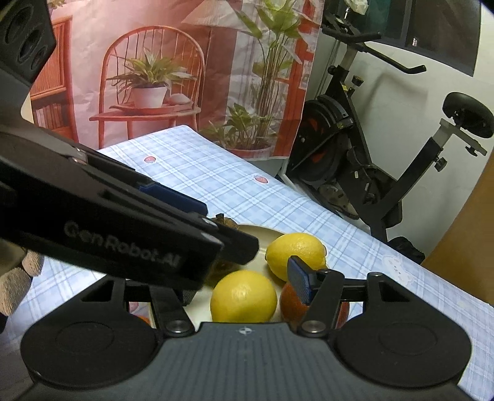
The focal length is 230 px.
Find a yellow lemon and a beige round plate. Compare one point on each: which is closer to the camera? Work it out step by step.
Yellow lemon: at (244, 297), depth ~ 17.0 cm
Beige round plate: at (198, 311), depth ~ 20.7 cm
Comparison: 17.0 < 20.7
Closer: yellow lemon
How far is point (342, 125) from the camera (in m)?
0.935
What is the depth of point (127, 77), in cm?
68.2
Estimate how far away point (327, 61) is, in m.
1.208
